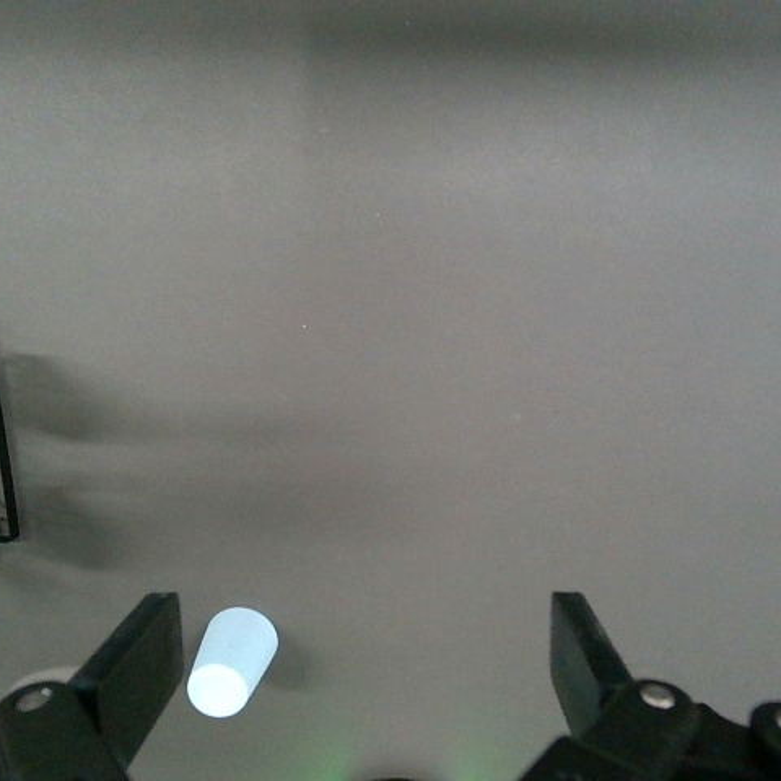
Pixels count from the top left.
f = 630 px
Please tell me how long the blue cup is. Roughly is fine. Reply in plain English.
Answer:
11 centimeters end to end.
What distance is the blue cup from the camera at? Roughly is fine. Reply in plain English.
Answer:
Roughly 58 centimeters.
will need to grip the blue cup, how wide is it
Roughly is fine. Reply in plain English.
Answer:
I'd put it at 7 centimeters.
